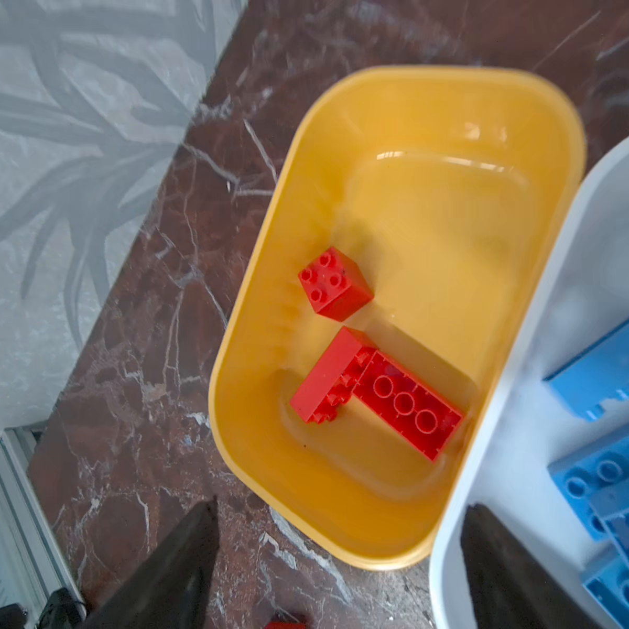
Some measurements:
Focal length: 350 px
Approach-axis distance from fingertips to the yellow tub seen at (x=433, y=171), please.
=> 8.0in.
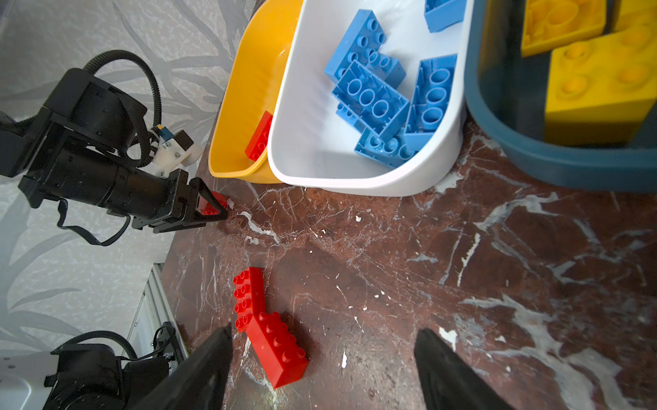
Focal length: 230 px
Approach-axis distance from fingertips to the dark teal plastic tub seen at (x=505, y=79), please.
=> 3.9in.
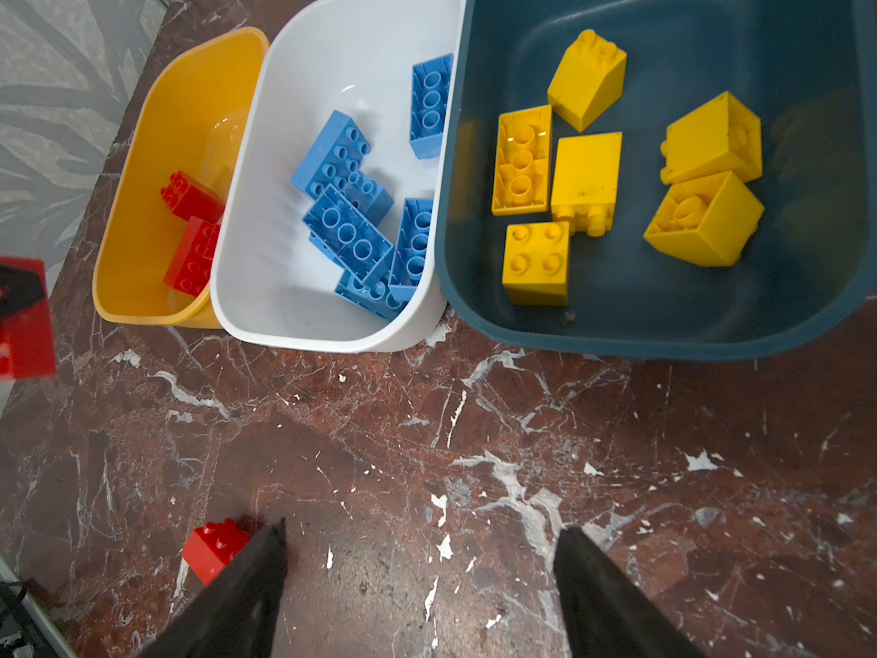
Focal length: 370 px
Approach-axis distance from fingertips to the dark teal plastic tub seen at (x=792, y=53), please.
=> 5.9in.
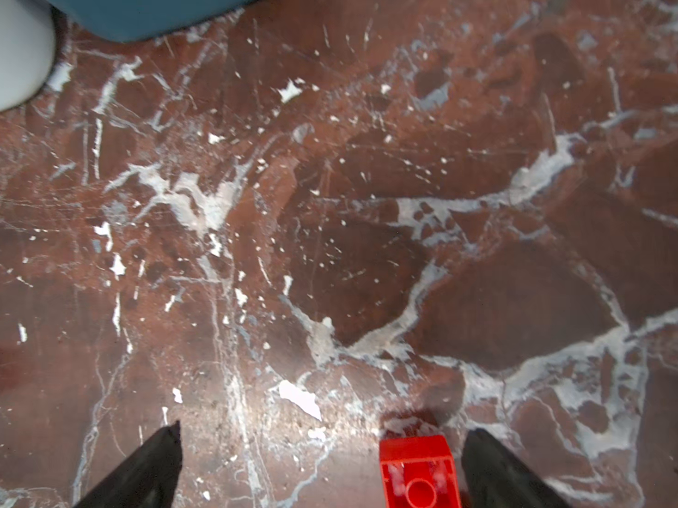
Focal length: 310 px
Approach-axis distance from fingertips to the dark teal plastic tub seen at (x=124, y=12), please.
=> 5.1in.
